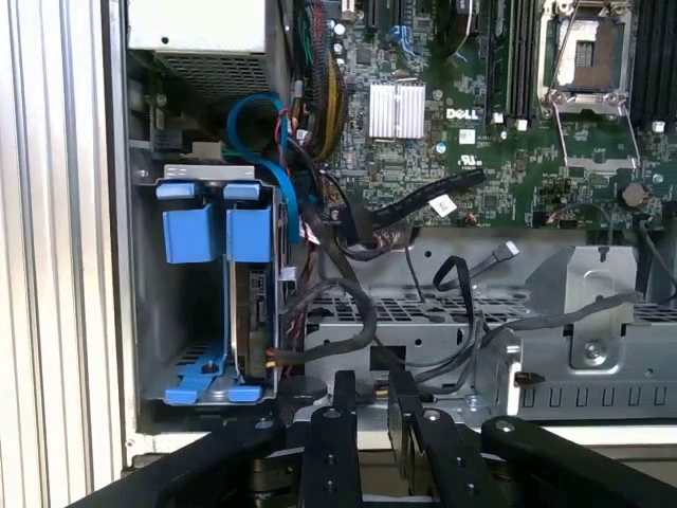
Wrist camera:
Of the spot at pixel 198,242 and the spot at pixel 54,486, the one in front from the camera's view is the spot at pixel 198,242.
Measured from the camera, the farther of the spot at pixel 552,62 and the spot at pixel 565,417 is the spot at pixel 552,62.
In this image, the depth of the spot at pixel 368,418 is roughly 24.4 centimetres.
